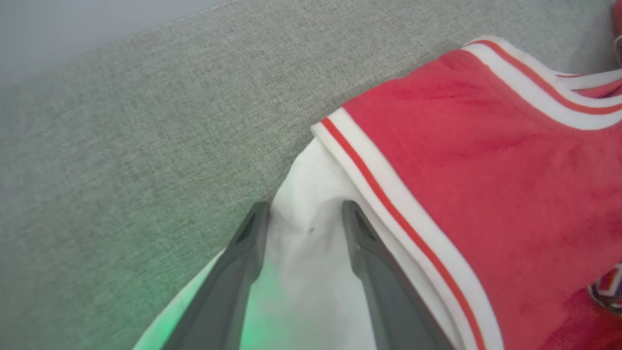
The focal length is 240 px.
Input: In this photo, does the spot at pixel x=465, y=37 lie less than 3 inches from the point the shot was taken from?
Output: No
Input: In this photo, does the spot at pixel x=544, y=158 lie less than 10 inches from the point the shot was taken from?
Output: Yes
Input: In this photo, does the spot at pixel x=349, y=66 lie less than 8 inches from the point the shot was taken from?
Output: Yes
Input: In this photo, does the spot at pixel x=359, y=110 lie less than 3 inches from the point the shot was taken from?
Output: No
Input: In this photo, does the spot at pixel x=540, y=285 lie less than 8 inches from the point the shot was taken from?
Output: Yes
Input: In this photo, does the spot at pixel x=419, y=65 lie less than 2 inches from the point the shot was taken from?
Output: No
